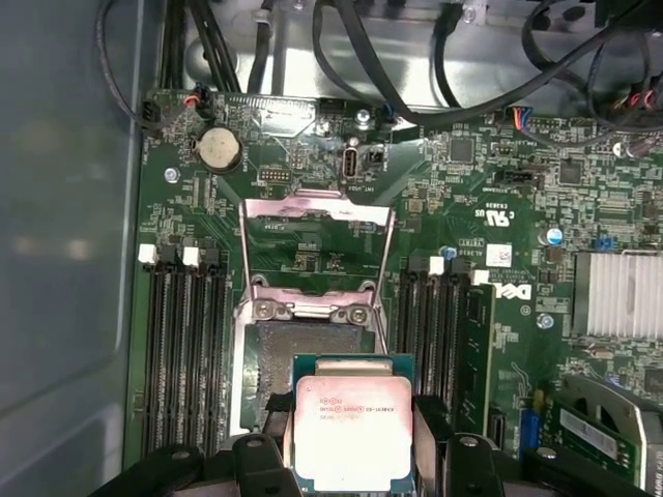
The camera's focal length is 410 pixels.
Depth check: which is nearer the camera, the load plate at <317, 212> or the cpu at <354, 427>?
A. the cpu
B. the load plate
A.

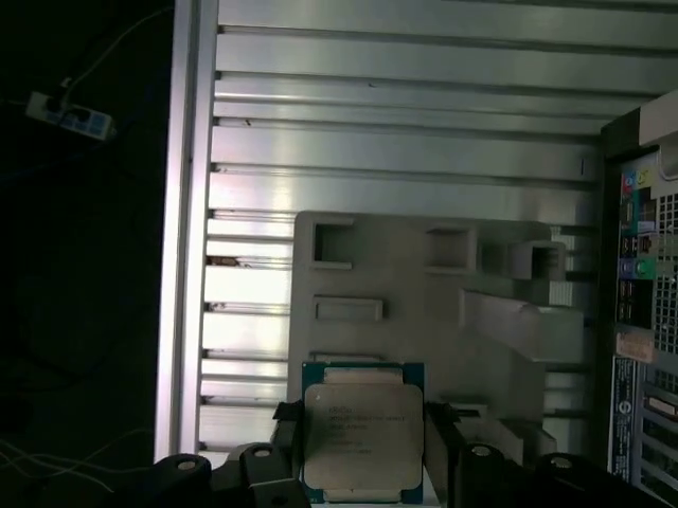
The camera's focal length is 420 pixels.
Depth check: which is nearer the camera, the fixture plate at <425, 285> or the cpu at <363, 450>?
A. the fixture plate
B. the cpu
B.

